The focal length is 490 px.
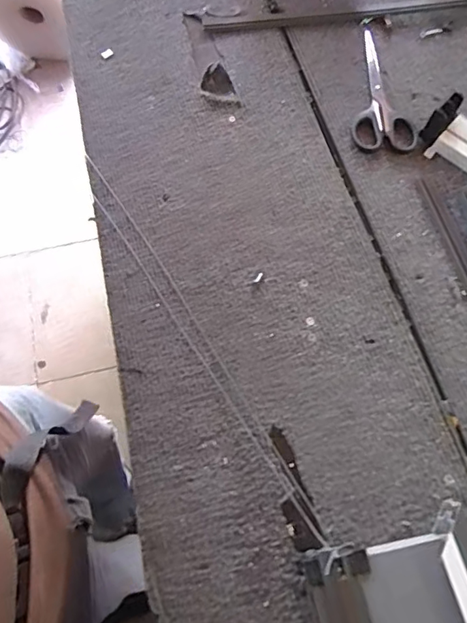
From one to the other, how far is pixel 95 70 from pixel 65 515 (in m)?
0.465

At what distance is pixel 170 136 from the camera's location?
508 mm

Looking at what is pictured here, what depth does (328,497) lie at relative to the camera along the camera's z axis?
1.402 feet

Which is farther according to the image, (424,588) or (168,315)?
(168,315)

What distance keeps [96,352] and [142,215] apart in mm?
1166

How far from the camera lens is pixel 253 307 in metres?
0.461

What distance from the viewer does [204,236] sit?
0.478 metres

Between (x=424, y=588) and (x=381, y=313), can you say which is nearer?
(x=424, y=588)

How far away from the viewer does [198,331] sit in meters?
0.454

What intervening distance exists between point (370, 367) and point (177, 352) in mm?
164

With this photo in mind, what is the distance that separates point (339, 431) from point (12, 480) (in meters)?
0.274

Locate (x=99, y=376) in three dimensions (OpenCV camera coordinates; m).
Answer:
(-0.414, 0.182, 1.551)

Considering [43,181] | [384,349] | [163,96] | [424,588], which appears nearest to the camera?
[424,588]

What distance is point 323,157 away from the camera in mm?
504

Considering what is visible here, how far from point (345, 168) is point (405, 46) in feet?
0.639

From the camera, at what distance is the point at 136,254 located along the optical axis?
0.473 m

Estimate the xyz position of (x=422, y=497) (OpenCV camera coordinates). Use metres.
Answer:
(0.139, 0.131, 0.431)

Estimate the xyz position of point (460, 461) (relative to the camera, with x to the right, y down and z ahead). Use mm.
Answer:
(173, 108, 439)

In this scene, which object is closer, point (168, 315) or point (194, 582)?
point (194, 582)

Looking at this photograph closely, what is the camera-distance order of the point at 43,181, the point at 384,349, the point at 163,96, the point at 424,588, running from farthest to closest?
the point at 43,181 → the point at 163,96 → the point at 384,349 → the point at 424,588

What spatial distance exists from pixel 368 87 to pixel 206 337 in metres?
0.337

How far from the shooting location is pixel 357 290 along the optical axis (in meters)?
0.467

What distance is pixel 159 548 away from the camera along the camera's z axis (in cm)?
41.5
